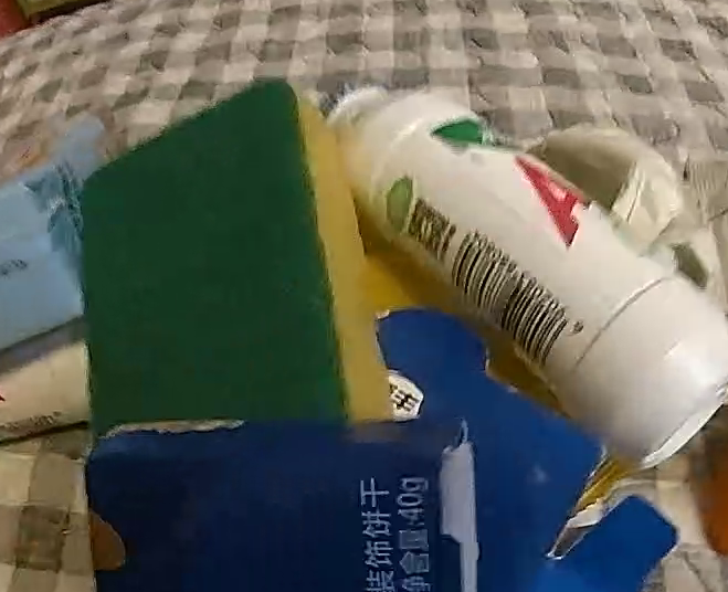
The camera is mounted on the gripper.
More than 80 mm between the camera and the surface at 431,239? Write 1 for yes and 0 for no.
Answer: 1
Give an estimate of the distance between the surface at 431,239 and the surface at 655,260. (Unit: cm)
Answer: about 4.6 cm
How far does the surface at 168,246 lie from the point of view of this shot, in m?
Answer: about 0.138 m
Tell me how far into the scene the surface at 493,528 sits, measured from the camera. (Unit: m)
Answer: about 0.119 m
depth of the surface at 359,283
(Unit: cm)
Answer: about 13.8 cm
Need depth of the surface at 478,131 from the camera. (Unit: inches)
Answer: about 5.9 in
